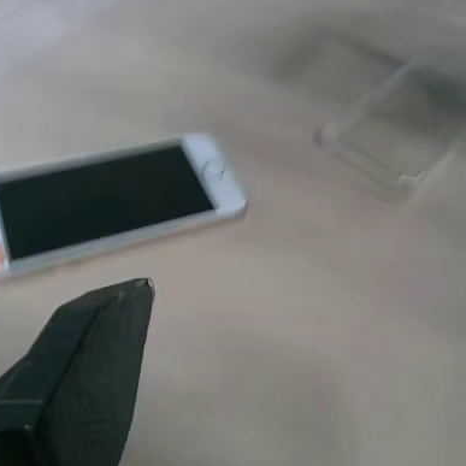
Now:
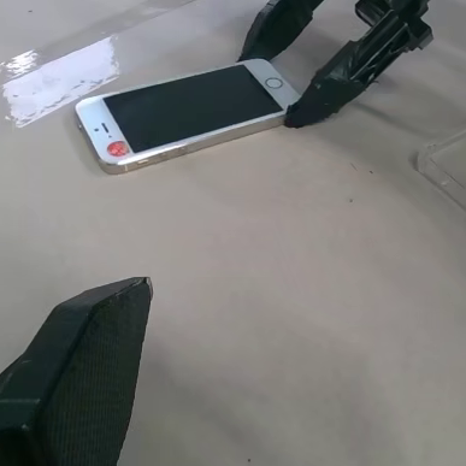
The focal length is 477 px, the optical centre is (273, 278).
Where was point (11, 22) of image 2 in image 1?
out of view
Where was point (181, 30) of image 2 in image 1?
[38, 27]
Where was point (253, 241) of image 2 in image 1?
[179, 251]
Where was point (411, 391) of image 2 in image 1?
[372, 372]
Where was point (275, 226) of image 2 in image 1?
[198, 231]
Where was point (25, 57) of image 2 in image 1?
out of view
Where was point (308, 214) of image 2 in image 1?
[229, 212]
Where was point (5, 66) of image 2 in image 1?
out of view
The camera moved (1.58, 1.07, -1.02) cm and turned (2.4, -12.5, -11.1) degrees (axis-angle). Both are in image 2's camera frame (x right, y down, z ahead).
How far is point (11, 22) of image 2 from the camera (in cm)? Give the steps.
Same point in image 1: out of view, so can't triangulate
Depth ~ 29.9 cm
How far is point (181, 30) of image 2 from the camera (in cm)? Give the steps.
Same point in image 1: (38, 27)
Lens distortion: too large to triangulate
Depth ~ 30.9 cm
